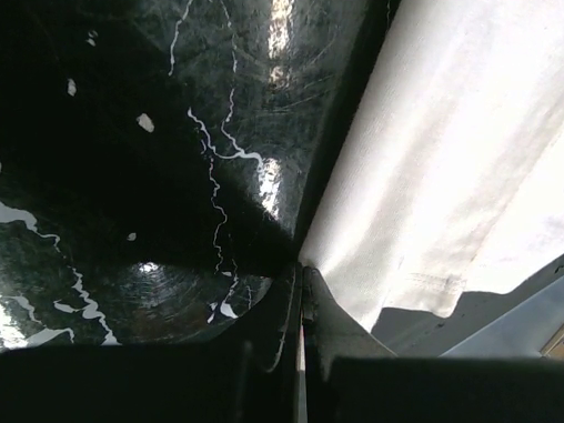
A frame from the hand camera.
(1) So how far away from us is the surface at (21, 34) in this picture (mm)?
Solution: 69 mm.
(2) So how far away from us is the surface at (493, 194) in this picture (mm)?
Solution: 178 mm.
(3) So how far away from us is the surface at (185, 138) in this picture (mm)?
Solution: 96 mm.
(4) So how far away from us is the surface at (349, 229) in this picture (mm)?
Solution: 138 mm.
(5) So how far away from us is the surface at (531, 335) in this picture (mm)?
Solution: 547 mm.
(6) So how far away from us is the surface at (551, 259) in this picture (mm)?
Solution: 262 mm.
